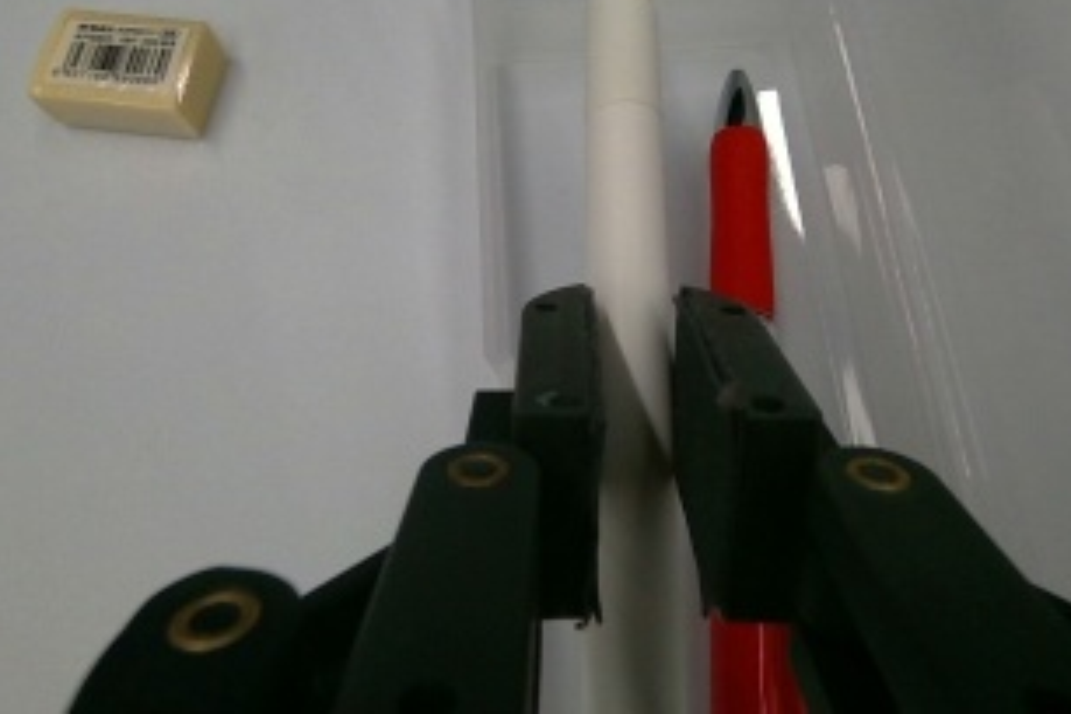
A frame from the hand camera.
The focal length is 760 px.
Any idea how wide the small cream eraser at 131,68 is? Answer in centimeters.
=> 2.3 cm
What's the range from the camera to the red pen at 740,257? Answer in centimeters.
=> 13.5 cm
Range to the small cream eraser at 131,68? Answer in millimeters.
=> 154 mm
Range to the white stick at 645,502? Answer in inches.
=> 3.4 in
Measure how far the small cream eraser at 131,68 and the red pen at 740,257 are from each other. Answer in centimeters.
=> 12.7 cm
